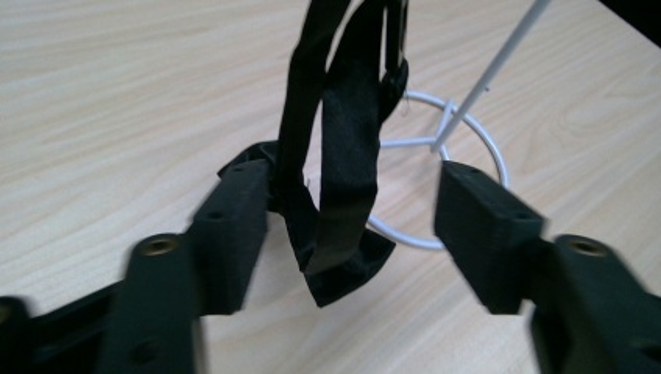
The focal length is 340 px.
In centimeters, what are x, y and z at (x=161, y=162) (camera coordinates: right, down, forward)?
(-11.3, -1.6, 22.5)

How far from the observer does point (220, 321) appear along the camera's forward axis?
18.7 cm

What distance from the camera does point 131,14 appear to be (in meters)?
0.281

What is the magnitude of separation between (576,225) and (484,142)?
9.2 cm

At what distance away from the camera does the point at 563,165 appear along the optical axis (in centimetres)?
28.1

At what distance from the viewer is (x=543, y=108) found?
311 millimetres

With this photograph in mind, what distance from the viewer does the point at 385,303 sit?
8.13 inches

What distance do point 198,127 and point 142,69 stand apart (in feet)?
0.230

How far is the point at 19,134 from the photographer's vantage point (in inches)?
8.58

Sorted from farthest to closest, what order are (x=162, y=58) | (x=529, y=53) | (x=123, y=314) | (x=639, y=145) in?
1. (x=529, y=53)
2. (x=639, y=145)
3. (x=162, y=58)
4. (x=123, y=314)

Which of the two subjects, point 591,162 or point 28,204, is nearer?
point 28,204

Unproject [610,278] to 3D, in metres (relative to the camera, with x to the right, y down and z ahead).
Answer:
(0.052, 0.017, 0.062)

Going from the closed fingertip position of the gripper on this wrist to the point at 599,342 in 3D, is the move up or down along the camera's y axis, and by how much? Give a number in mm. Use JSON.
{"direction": "down", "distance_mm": 22}

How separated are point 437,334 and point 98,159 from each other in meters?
0.241

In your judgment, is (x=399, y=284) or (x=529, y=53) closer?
(x=399, y=284)

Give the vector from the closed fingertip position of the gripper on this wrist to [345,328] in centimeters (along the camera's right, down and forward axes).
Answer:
(-0.1, 8.0, 8.4)

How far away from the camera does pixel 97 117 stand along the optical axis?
23.3cm

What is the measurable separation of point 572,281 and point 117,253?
0.708 ft

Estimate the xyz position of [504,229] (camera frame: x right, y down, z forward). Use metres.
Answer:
(0.038, 0.009, 0.074)

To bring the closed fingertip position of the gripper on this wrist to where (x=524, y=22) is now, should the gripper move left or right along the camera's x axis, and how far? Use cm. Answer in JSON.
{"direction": "right", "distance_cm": 7.2}

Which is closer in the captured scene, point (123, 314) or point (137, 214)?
point (123, 314)

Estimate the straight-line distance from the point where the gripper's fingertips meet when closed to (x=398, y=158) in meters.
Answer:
0.152

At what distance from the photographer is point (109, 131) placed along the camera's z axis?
9.03 inches

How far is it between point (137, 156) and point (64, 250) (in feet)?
0.228

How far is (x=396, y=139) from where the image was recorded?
26.4 centimetres

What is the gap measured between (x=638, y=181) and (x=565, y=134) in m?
0.070

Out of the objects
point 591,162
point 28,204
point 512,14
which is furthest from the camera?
point 512,14
